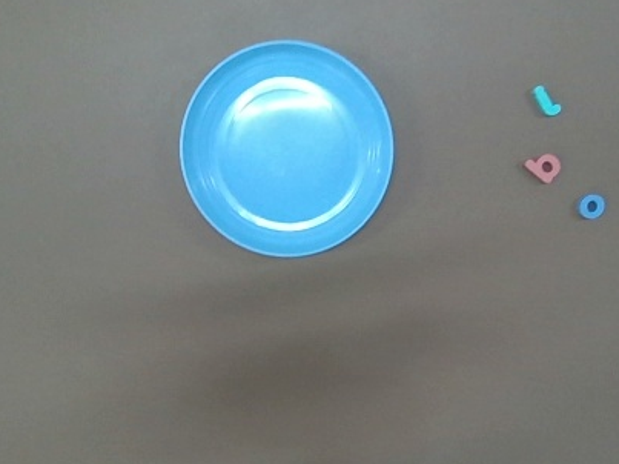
<question>Checking: how far is the blue plate at pixel (286,146) from my camera right now? Use a full sentence.</question>
<answer>The blue plate at pixel (286,146) is at a depth of 57.5 centimetres.</answer>
<question>Please report the distance between the lens and the surface at (201,334). Use a full sentence.</question>
<answer>Seen from the camera, the surface at (201,334) lies at a depth of 60.5 centimetres.</answer>
<question>how far between the blue plate at pixel (286,146) and the surface at (582,175)
Use a full sentence.</question>
<answer>In the real scene, the blue plate at pixel (286,146) and the surface at (582,175) are separated by 29.6 centimetres, point to point.</answer>
<question>If I'm looking through this camera, how far away is the surface at (103,62)? Use a full sentence.</question>
<answer>The surface at (103,62) is at a depth of 56.4 centimetres.</answer>
<question>How far does the surface at (178,116) lie from the point of view of this shot? Use a full sentence.</question>
<answer>The depth of the surface at (178,116) is 57.3 centimetres.</answer>
<question>Would you say the surface at (582,175) lies more than 70 centimetres from where the camera is? Return a boolean.</question>
<answer>False</answer>
